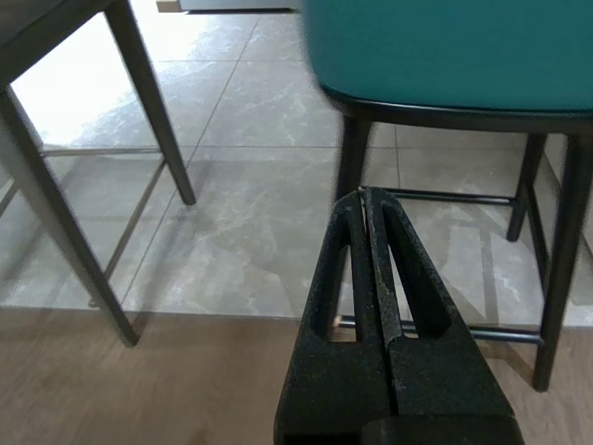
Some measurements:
Q: Which has more distance from the camera: the spot at pixel [4, 362] or the spot at pixel [124, 218]?
A: The spot at pixel [124, 218].
Q: How much distance separates the camera from the teal stool at [483, 34]?
A: Approximately 0.360 meters.
Q: Depth reading at the spot at pixel [429, 59]?
A: Approximately 0.390 meters.
Q: the depth at the spot at pixel [190, 233]?
A: Approximately 1.111 meters.
Q: How far is the spot at pixel [228, 337] from where the picture was taken?
A: Approximately 0.897 meters.
Q: From this vantage point, how far off is the spot at pixel [427, 212]?
A: Approximately 1.093 meters.
Q: Work out how far the spot at pixel [296, 163] is from the camera's viewpoint.
A: Approximately 1.277 meters.
Q: Please give distance of the spot at pixel [190, 233] from the spot at pixel [124, 218].
A: Approximately 0.189 meters.
